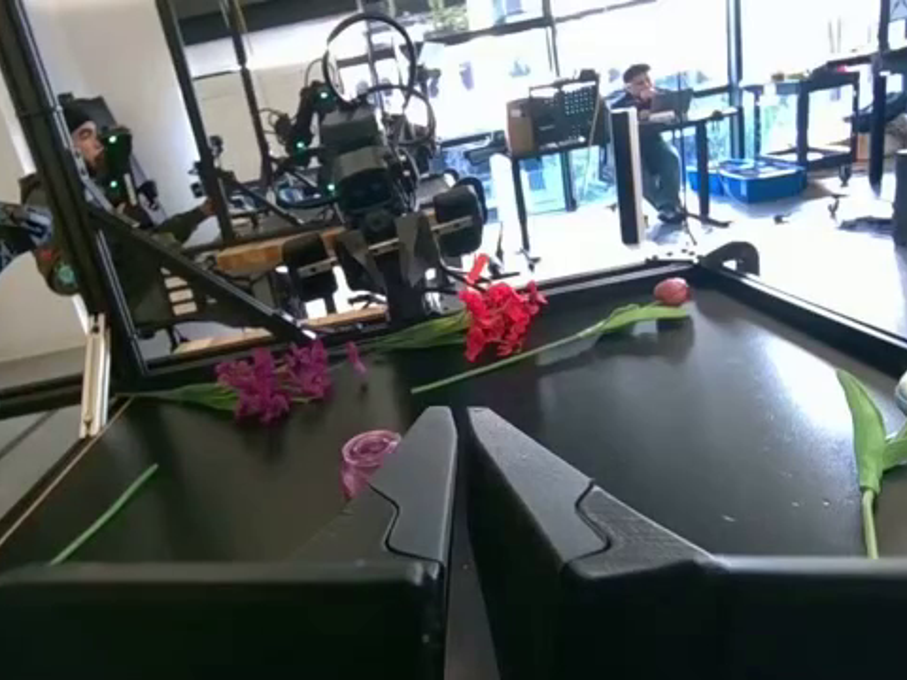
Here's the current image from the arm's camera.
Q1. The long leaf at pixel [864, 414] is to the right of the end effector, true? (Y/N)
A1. Y

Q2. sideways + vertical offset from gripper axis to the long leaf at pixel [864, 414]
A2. 280 mm to the right; 128 mm down

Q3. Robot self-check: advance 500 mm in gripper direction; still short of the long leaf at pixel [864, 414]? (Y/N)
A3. N

